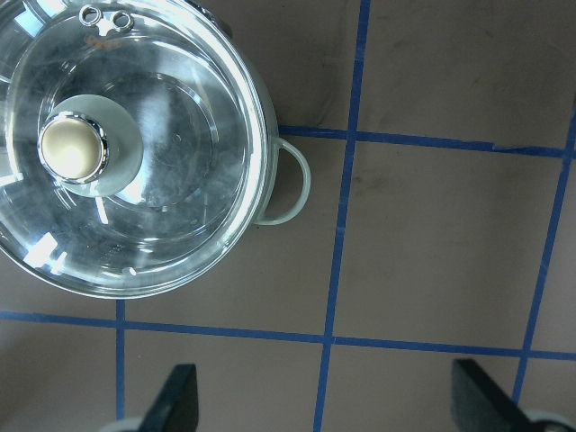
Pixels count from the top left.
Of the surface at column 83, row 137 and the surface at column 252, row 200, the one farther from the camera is the surface at column 252, row 200.
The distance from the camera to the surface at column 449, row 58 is 0.423 metres.
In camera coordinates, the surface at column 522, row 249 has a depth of 0.464 metres.
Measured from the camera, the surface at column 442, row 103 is 0.433 metres away.
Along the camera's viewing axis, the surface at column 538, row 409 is 0.505 metres out.
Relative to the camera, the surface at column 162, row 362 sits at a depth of 0.492 metres.
